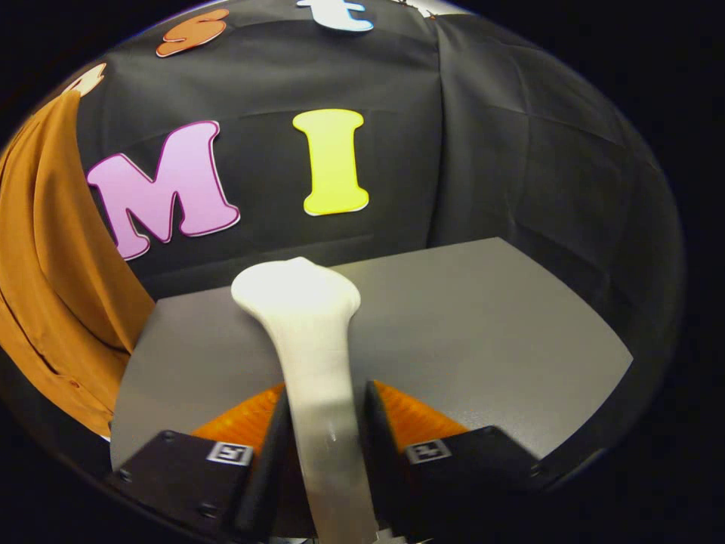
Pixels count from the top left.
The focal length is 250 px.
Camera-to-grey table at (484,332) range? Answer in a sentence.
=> From the lens, the grey table at (484,332) is about 21 centimetres away.
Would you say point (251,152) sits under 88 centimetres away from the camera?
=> Yes.
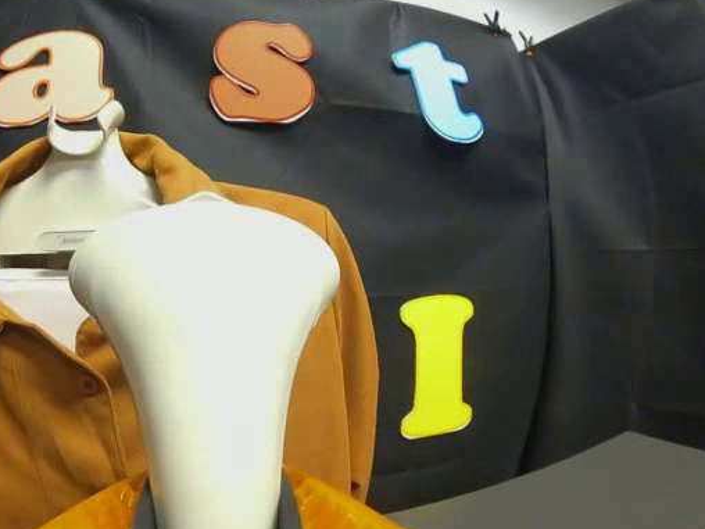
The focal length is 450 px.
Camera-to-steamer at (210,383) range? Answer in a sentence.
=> From the lens, the steamer at (210,383) is about 11 centimetres away.
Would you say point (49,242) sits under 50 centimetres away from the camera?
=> Yes.
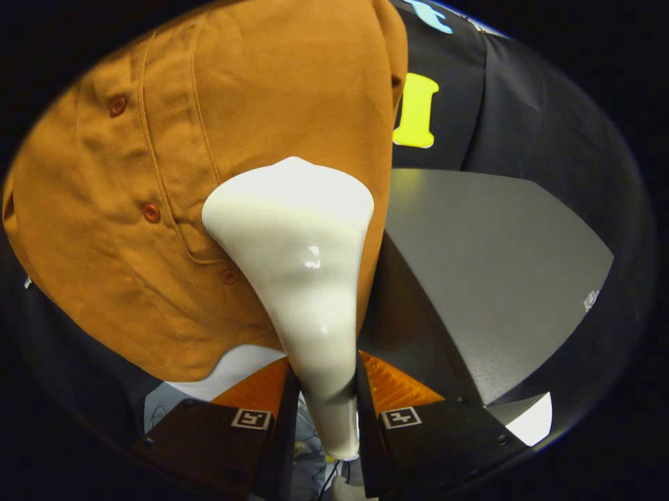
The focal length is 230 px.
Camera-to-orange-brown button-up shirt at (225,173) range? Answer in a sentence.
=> From the lens, the orange-brown button-up shirt at (225,173) is about 12 centimetres away.
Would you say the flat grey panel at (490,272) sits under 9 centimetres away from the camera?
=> No.
